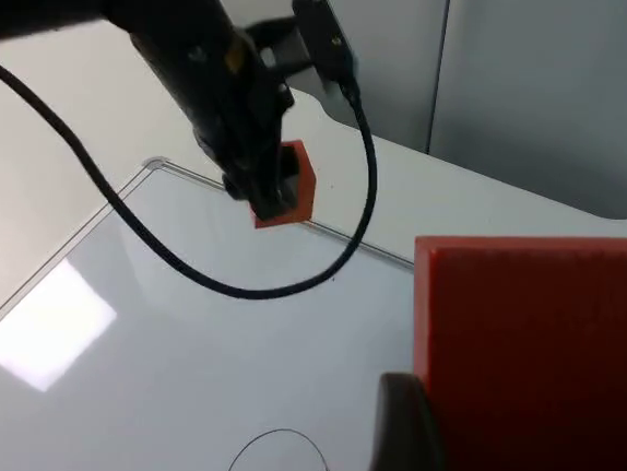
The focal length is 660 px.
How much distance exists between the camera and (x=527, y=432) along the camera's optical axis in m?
0.102

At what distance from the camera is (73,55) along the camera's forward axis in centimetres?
93.4

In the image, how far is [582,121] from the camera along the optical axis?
71.3 centimetres

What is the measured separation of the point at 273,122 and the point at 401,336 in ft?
0.866

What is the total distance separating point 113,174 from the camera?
774mm

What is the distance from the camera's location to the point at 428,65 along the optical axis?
77.4cm

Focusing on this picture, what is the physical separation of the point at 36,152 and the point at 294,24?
0.483 m

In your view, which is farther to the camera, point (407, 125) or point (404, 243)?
point (407, 125)

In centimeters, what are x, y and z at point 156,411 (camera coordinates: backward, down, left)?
(-57.2, 15.1, 13.5)

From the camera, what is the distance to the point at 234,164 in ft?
1.443

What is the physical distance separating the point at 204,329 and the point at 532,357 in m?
0.546

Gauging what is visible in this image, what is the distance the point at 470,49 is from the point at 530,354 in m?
0.678

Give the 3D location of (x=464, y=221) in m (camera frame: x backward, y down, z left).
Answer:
(-0.715, -0.015, -0.162)

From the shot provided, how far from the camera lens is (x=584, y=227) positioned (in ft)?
2.319

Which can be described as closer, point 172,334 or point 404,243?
point 172,334

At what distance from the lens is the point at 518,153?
2.586 ft

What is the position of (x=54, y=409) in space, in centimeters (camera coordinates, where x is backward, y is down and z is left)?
(-57.6, 15.0, 22.4)

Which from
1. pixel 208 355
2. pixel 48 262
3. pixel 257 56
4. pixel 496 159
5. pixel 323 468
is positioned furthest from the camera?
pixel 496 159

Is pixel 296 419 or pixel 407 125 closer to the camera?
pixel 296 419

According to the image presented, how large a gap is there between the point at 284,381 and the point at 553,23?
428mm

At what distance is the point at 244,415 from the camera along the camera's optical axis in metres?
0.566

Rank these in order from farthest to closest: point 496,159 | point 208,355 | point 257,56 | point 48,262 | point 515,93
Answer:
point 496,159, point 515,93, point 48,262, point 208,355, point 257,56

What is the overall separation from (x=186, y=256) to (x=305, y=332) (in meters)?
0.157
